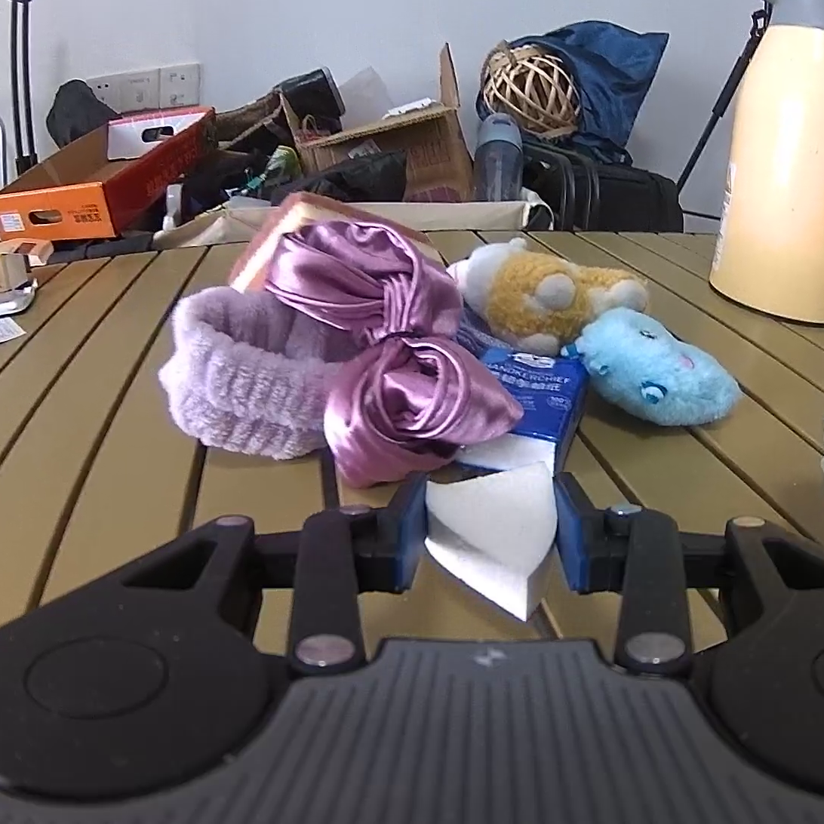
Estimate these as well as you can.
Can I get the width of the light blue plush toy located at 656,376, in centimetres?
4.4
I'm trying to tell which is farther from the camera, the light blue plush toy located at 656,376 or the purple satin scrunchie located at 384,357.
light blue plush toy
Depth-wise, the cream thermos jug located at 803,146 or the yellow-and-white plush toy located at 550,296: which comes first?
yellow-and-white plush toy
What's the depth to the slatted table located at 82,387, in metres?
0.275
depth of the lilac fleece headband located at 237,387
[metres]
0.201
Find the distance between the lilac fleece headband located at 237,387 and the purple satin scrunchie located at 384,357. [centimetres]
5.9
